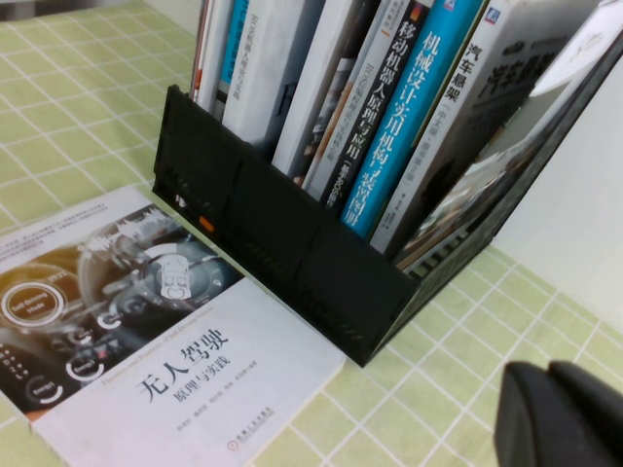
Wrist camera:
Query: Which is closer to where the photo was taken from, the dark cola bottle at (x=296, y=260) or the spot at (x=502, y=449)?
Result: can't see any dark cola bottle
Query: What's the z-distance of the holder at (x=282, y=243) from the camera (centimeters)?
Result: 45.4
